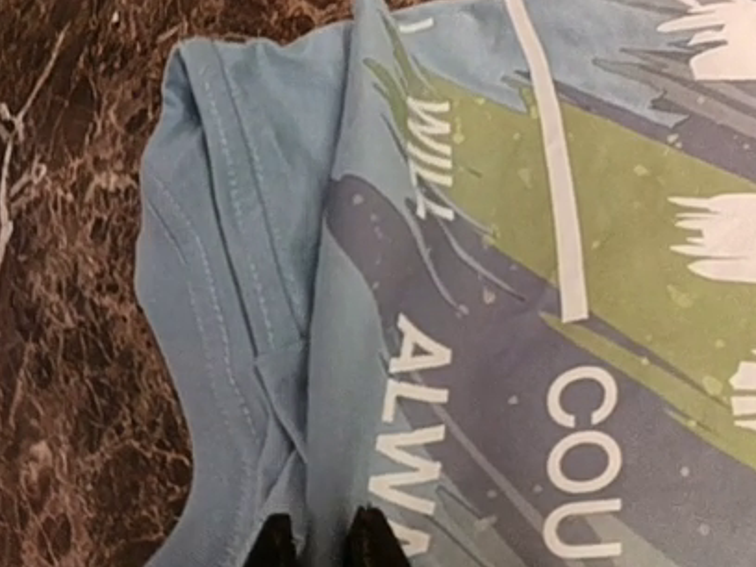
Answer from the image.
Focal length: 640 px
> Project the fingertip-to-cloth at 534,269 vector onto the approach axis: how long is it?
~4.8 cm
> How far does the cloth at 534,269 sit to either side of the jaws?
right: 4.4 cm
> In the eye-in-hand camera, how far vertically is the cloth at 534,269 from the gripper's approach line?
up: 2.1 cm
